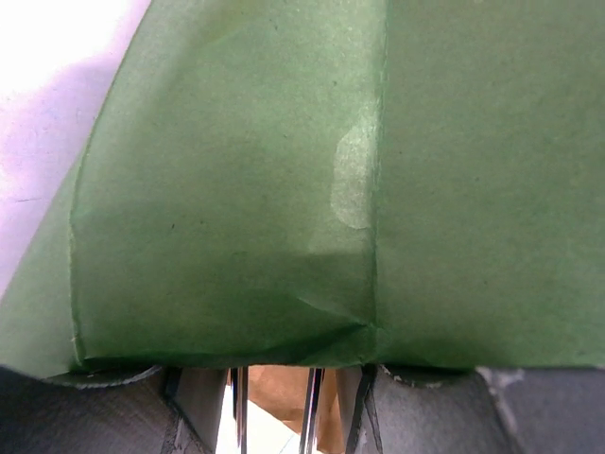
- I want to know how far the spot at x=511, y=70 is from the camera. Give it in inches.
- 2.9 in.
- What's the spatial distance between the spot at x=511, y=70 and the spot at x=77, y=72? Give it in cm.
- 13.4 cm.
